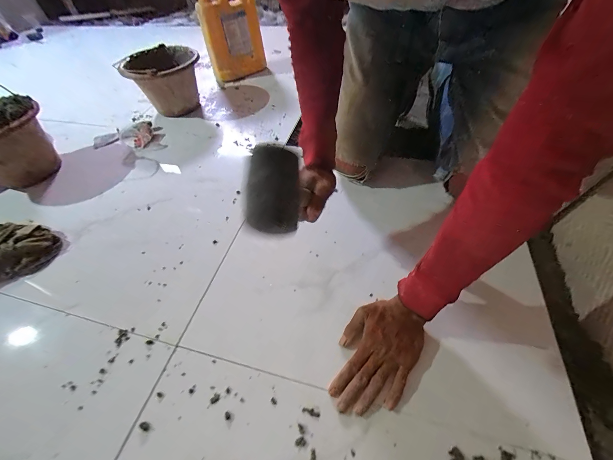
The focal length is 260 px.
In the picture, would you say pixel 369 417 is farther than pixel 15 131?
No

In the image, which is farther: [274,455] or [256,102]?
[256,102]

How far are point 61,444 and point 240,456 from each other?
0.862ft

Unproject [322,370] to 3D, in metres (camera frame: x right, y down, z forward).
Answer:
(0.026, 0.220, 0.412)

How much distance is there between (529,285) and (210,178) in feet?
2.479

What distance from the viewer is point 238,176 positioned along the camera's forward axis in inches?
28.53

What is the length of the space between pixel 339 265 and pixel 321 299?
8.2 centimetres

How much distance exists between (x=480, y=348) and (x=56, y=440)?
646mm

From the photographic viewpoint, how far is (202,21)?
962mm

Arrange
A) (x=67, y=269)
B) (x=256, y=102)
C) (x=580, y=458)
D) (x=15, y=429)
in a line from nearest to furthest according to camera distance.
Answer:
1. (x=580, y=458)
2. (x=15, y=429)
3. (x=67, y=269)
4. (x=256, y=102)

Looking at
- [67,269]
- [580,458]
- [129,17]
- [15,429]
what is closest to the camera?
[580,458]

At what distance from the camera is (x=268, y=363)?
420mm

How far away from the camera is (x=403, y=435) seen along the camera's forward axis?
0.352 m

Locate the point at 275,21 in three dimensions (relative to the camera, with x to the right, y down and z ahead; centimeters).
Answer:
(-20.6, -140.3, 176.1)

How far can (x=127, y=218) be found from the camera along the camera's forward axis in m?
0.644

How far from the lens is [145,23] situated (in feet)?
6.622

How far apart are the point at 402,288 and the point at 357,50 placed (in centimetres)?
44.8

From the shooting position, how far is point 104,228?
2.049ft

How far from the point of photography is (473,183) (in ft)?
0.899

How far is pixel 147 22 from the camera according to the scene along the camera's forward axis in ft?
6.684

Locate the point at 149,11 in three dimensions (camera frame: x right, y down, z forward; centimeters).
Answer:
(-124.4, -173.9, 208.3)

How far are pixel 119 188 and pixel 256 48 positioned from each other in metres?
0.807

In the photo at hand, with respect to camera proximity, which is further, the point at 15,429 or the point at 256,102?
the point at 256,102
